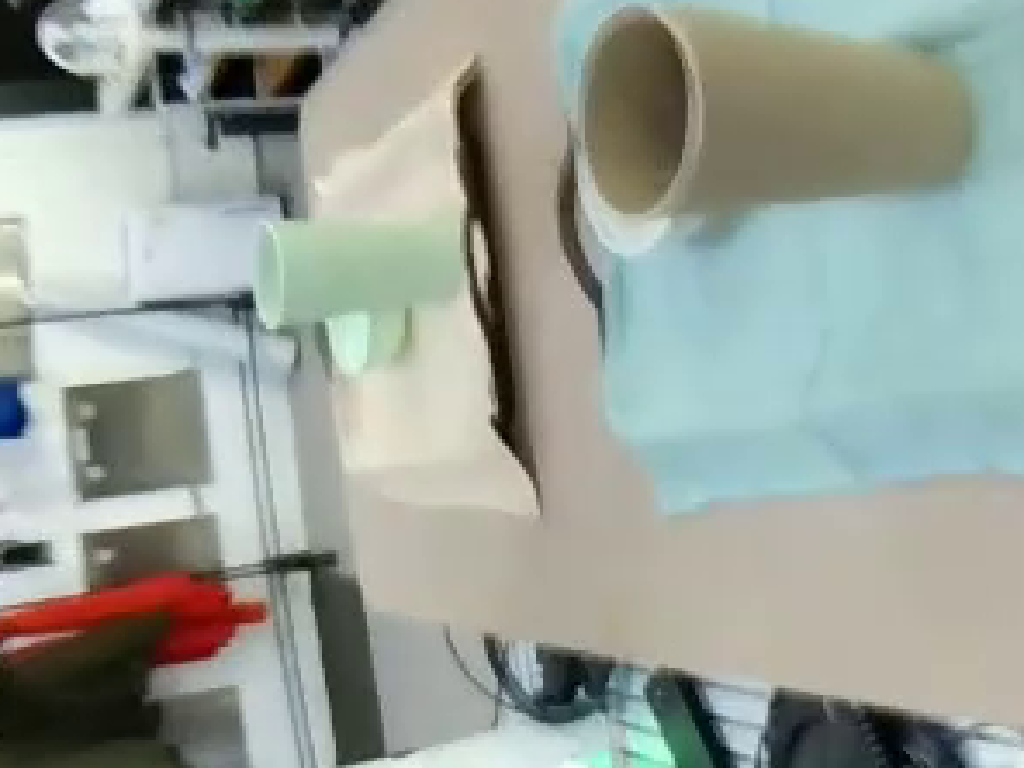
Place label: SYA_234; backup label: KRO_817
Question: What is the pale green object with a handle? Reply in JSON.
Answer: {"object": "mug"}

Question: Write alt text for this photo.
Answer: A blurry, sideways view of a table with cups resting on cloths in a cluttered room.

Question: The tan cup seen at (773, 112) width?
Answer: Roughly 70 mm

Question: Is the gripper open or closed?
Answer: Can't tell; no gripper is visible.

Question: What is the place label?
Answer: The place label is SYA_234.

